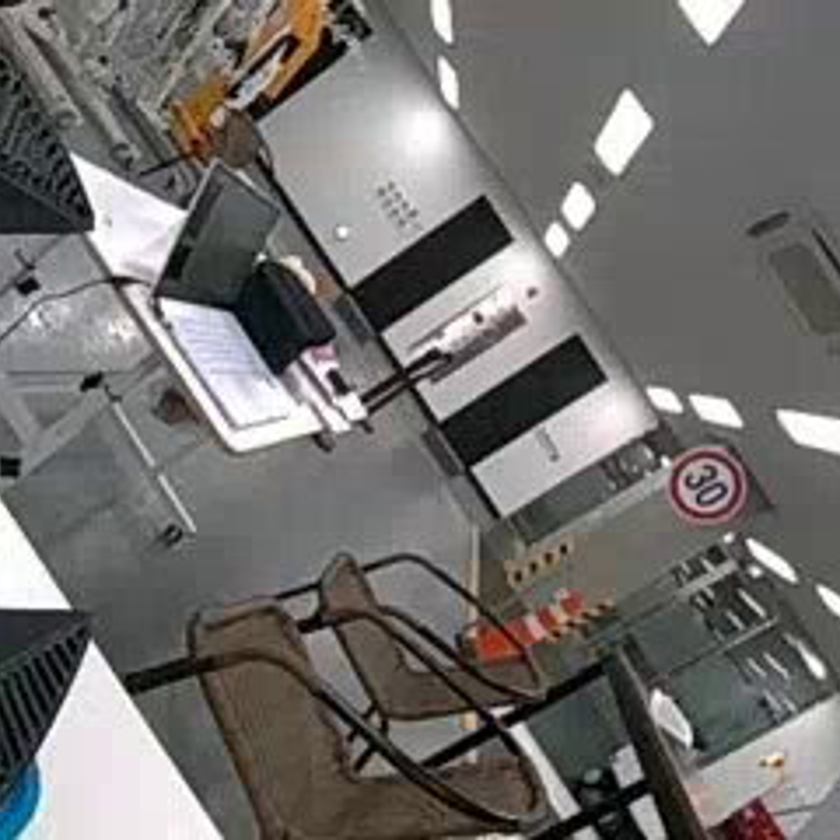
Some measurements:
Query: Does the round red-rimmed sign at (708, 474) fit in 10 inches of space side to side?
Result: No
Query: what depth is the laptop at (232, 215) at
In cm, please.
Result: 129.0 centimeters from the camera.
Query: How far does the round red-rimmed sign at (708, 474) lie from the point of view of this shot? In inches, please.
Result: Approximately 181.0 inches.
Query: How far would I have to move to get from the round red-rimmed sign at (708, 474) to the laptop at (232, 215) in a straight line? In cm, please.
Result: Straight line: 410.1 centimeters.
